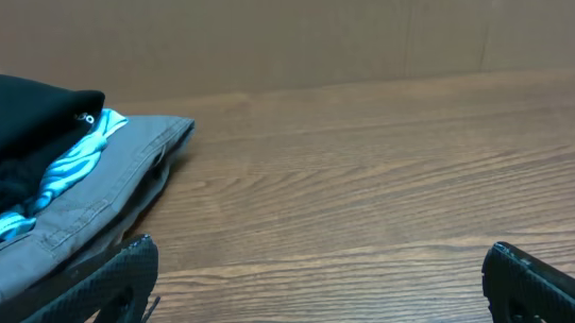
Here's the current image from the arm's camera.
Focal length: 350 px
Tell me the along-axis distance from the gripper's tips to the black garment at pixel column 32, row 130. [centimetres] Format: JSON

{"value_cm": 18}

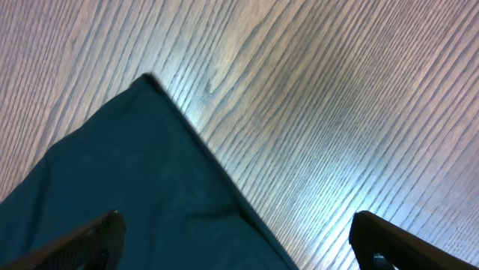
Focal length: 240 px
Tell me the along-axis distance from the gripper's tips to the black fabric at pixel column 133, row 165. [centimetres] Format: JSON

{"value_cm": 13}

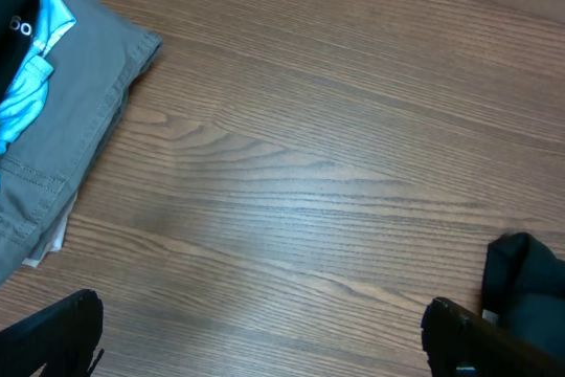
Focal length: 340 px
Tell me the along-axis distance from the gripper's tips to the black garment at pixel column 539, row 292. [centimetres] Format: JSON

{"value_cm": 20}

